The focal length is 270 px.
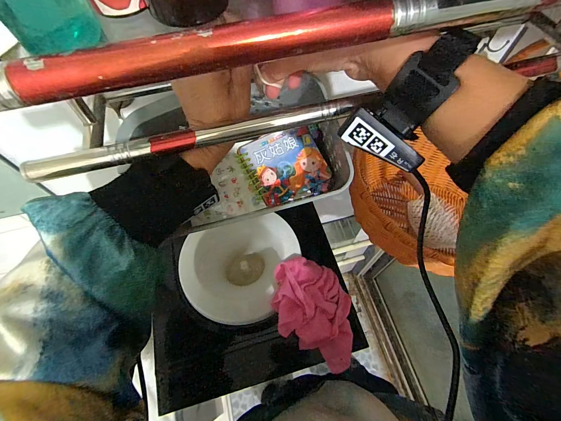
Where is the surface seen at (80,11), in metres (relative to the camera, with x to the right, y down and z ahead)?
(-0.115, -0.114, 0.158)

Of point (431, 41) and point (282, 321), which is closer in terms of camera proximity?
point (431, 41)

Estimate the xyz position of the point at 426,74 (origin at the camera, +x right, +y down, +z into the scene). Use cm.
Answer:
(9.3, -8.6, 17.4)

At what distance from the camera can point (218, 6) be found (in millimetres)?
174

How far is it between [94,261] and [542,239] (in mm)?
295

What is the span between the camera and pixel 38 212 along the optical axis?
19.8cm

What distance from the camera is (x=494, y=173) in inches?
6.46

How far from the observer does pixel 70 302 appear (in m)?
0.20

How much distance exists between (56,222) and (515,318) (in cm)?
33.5

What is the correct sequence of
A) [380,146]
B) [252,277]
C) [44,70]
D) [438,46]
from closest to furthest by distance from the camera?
1. [44,70]
2. [438,46]
3. [380,146]
4. [252,277]

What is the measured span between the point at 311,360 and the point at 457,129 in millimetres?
388

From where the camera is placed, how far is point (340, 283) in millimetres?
432

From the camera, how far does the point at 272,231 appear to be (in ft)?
1.46

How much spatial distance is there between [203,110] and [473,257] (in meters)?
0.24

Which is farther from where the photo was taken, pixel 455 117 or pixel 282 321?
pixel 282 321

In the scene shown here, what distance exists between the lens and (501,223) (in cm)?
16.5

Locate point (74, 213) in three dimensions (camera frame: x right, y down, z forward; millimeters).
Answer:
(-153, 2, 203)

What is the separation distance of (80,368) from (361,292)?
138.5 centimetres

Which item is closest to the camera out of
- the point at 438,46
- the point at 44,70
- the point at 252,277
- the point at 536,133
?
the point at 44,70

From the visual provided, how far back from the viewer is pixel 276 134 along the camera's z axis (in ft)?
1.25

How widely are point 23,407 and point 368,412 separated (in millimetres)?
267

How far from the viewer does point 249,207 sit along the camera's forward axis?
14.65 inches
